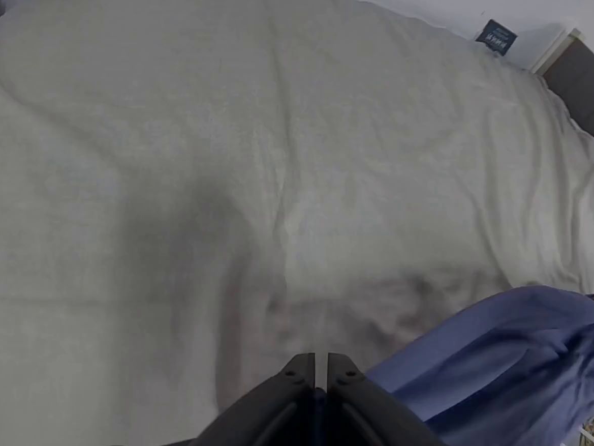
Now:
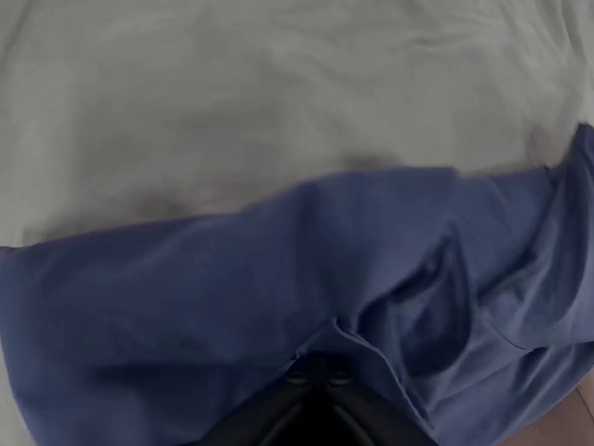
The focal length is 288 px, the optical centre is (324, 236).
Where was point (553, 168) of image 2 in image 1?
[549, 361]
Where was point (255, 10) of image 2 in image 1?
[453, 299]
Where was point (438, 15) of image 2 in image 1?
[514, 285]
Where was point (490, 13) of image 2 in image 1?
[534, 267]
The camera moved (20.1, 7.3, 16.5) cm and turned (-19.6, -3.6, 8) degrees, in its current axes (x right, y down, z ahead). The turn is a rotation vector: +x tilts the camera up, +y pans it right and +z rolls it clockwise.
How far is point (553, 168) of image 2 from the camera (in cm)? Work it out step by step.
In image 1: (549, 361)
Lens distortion: too large to triangulate
Estimated depth ~ 16.2 cm
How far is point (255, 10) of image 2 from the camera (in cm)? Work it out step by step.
In image 1: (453, 299)
Lens distortion: too large to triangulate
Estimated depth ~ 12.5 cm
